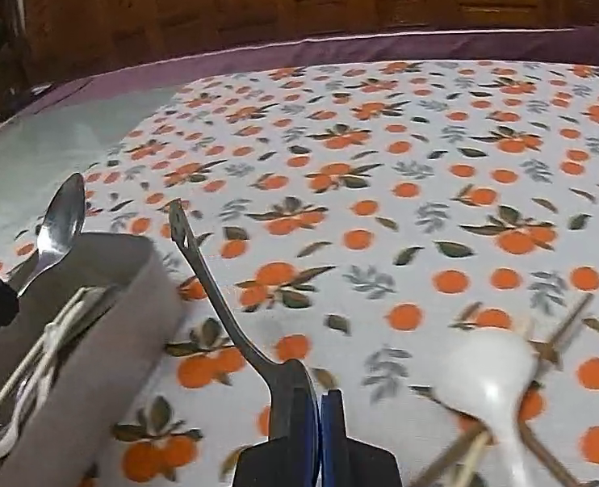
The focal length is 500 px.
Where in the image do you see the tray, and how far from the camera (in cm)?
(125, 351), 27.5 cm

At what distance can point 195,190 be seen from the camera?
1.540ft

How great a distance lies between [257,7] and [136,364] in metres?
1.305

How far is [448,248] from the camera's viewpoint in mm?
325

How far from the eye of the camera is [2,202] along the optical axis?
2.024 ft

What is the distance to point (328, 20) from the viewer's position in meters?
1.272

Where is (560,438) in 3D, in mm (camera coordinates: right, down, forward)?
(124, 91, 199)

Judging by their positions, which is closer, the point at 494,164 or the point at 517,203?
the point at 517,203

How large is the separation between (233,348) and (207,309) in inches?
1.79

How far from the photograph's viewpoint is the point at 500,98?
499 millimetres

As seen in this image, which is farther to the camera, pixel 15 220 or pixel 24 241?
pixel 15 220

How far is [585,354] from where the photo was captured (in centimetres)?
23.2

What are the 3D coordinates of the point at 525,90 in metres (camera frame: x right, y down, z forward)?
(0.255, -0.180, 0.509)

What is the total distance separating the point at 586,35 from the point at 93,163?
1.056 meters

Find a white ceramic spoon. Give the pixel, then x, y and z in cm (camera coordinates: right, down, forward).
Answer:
(495,384), at (9.1, 6.4, 21.1)

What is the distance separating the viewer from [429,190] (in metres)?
0.384

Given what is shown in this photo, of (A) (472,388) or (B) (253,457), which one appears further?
(A) (472,388)

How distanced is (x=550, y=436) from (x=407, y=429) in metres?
0.072

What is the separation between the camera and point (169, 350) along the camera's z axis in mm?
306
